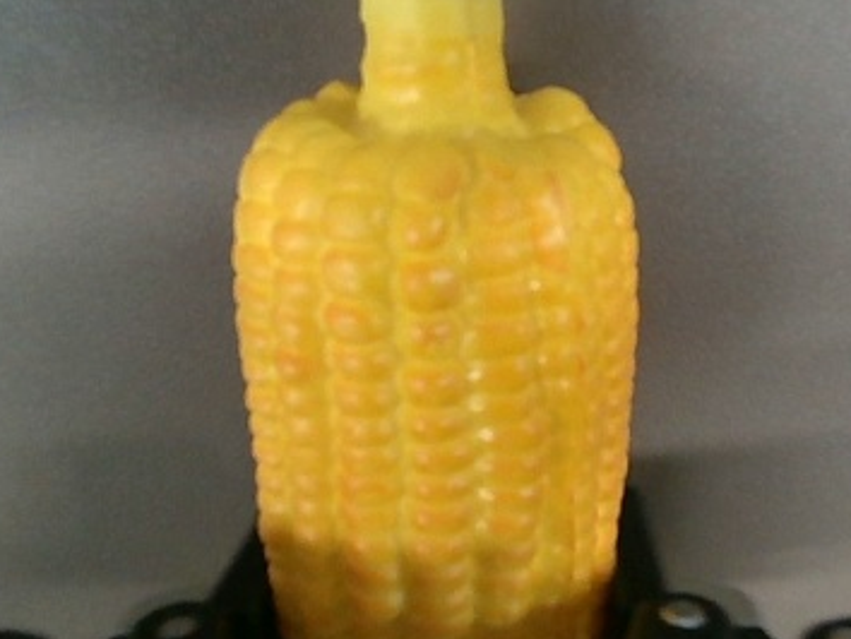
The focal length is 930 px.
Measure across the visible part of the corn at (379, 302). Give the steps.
Actual span ≈ 4.9 cm
Edges: (236, 302), (635, 302)
Span in the image = 635 − 236 = 399 px
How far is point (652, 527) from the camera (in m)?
0.158
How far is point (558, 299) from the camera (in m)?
0.106
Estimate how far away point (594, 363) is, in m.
0.111
